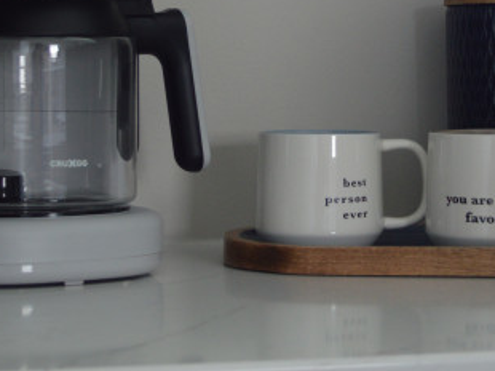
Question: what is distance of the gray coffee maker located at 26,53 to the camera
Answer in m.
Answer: 1.59 metres.

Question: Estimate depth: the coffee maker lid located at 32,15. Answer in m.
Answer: 1.54 metres.

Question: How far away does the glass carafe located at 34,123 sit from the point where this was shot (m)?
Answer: 1.60 metres.

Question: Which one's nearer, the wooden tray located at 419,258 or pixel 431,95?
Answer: The wooden tray located at 419,258.

